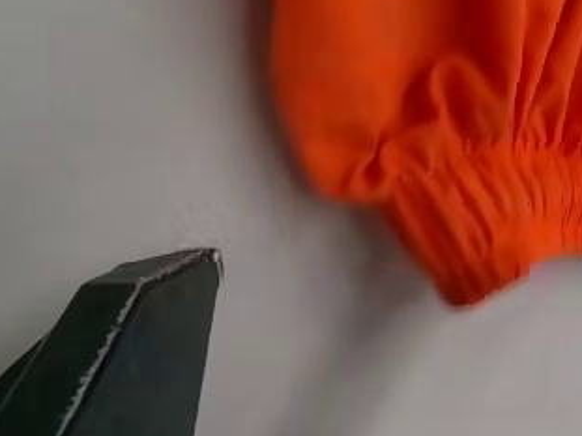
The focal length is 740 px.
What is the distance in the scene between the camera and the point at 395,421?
0.14m

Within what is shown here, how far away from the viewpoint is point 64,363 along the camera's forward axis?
6.8cm

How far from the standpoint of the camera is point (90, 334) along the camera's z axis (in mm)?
71

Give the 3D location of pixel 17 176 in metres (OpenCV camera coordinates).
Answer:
(-0.036, -0.005, 0.105)

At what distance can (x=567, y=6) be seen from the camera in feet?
0.43

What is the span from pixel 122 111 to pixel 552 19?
0.242 ft

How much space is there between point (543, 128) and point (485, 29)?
3.2cm

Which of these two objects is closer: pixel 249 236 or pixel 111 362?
pixel 111 362

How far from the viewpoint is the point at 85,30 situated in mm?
108

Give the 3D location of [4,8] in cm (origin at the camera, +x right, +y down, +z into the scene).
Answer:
(-3.7, -2.8, 10.4)

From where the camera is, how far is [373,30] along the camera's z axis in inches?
4.40

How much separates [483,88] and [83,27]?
6.1 centimetres

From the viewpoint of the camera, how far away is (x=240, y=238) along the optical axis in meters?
0.12

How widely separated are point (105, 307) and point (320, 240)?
0.06m

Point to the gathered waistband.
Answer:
(560,208)

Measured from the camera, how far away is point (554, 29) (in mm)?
128

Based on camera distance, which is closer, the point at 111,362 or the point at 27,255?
the point at 111,362

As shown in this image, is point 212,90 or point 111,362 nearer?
point 111,362
